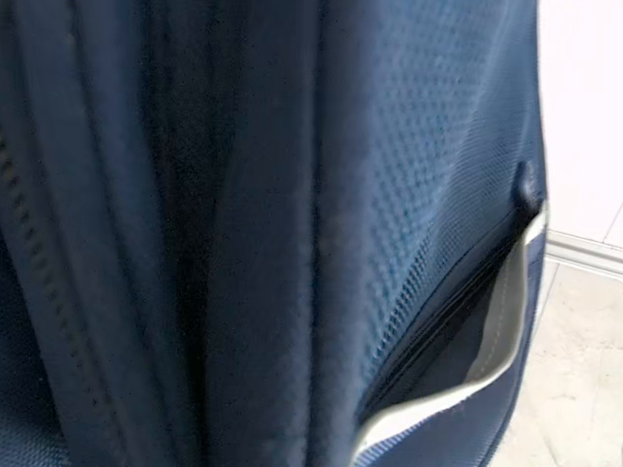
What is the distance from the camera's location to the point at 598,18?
0.542 metres

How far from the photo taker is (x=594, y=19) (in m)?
0.546

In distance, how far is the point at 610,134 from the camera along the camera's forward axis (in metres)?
0.661

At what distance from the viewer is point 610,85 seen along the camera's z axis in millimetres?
600

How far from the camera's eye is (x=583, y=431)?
0.795 meters

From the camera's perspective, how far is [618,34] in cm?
54.7
